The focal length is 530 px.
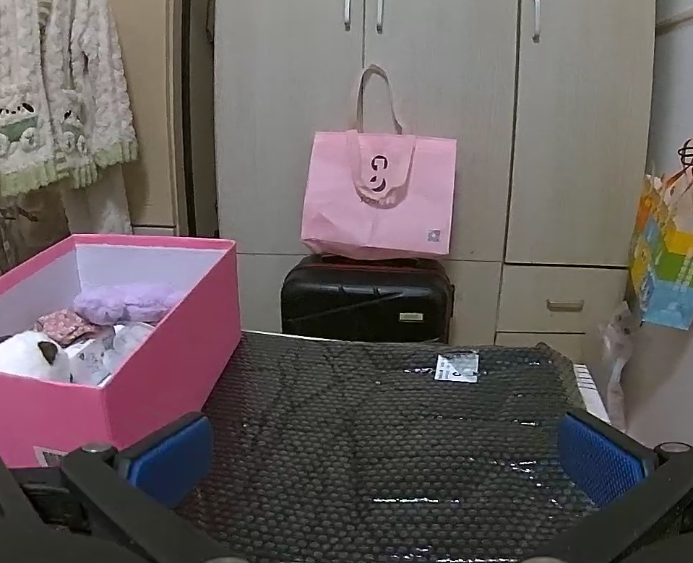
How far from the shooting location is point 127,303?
0.464 metres

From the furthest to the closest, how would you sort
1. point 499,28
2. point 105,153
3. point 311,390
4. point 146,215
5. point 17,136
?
point 146,215, point 105,153, point 499,28, point 17,136, point 311,390

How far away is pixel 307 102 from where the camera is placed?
118.6 cm

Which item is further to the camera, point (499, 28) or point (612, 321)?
point (612, 321)

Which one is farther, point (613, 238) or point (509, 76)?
point (613, 238)

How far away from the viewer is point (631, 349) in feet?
3.950

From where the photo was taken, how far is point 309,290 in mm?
1111

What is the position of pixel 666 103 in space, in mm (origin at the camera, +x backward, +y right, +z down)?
(-1067, 750, -430)

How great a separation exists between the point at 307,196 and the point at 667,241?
0.725m

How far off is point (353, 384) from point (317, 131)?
838mm

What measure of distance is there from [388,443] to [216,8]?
110.5 centimetres

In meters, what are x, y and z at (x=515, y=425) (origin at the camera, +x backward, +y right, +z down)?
(-0.426, 0.141, 0.120)

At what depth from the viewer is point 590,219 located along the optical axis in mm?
1217

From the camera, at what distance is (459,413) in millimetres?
445

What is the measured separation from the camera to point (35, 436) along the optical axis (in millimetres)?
294

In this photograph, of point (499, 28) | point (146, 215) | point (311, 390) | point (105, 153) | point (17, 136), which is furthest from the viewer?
point (146, 215)

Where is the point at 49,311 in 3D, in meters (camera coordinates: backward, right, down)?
(-0.515, -0.318, 0.029)

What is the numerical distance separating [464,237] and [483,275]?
110 millimetres

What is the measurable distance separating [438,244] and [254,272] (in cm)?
49.0

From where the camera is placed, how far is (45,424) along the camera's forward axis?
0.288 metres

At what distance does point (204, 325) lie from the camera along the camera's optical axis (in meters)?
0.452

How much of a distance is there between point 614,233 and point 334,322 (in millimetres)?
726

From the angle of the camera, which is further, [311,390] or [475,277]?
[475,277]
